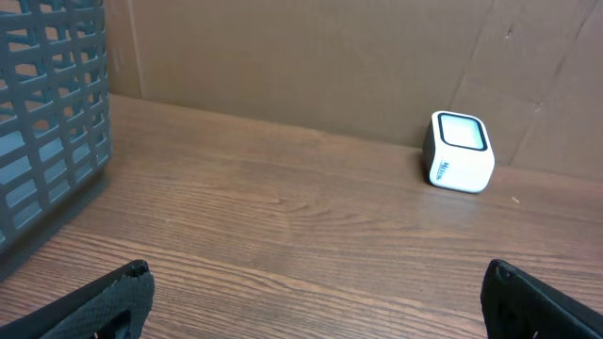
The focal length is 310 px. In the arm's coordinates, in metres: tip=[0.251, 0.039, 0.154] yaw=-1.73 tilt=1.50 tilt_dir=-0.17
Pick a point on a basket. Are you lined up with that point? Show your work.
Basket: at (47, 112)
Spot straight below the gripper: below the image
Error right in the image ≈ -0.211 m
Error up in the image ≈ 0.177 m
Image right, in the arm's axes = (cos(yaw), sin(yaw)) = (cos(-1.73), sin(-1.73)) = (-0.159, -0.987)
Image up, in the arm's axes = (-sin(yaw), cos(yaw)) = (0.987, -0.159)
Move = error right × image right + error up × image up = -0.211 × (-0.159, -0.987) + 0.177 × (0.987, -0.159) = (0.208, 0.180) m
New position = tip + move = (0.251, 0.039) + (0.208, 0.180) = (0.459, 0.219) m
Length of the move = √(0.208² + 0.180²) = 0.275 m
Lined up (within 0.02 m)? 0.275 ≥ 0.02, so no
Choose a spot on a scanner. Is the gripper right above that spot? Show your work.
Scanner: at (460, 153)
Spot straight below the gripper: below the image
Error right in the image ≈ 0.251 m
Error up in the image ≈ 0.343 m
Image right, in the arm's axes = (cos(yaw), sin(yaw)) = (cos(-1.73), sin(-1.73)) = (-0.159, -0.987)
Image up, in the arm's axes = (-sin(yaw), cos(yaw)) = (0.987, -0.159)
Move = error right × image right + error up × image up = 0.251 × (-0.159, -0.987) + 0.343 × (0.987, -0.159) = (0.299, -0.302) m
New position = tip + move = (0.251, 0.039) + (0.299, -0.302) = (0.550, -0.263) m
Length of the move = √(0.299² + (-0.302)²) = 0.425 m
Lined up (within 0.02 m)? 0.425 ≥ 0.02, so no
